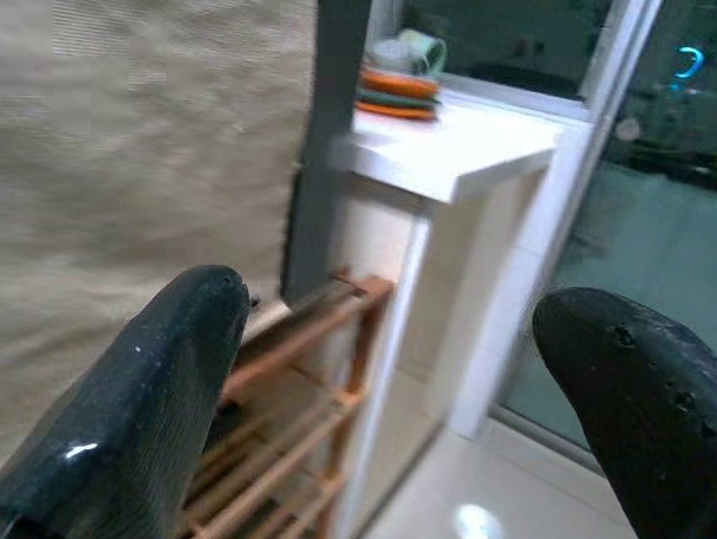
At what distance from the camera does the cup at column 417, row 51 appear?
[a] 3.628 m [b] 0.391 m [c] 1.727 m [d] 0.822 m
[d] 0.822 m
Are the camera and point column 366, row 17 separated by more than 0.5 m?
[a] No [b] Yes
[a] No
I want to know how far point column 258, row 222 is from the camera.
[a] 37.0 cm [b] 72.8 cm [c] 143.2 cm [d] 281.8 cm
[a] 37.0 cm
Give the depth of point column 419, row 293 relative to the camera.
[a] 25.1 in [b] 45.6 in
[a] 25.1 in
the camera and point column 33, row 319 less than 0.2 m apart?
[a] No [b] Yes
[a] No
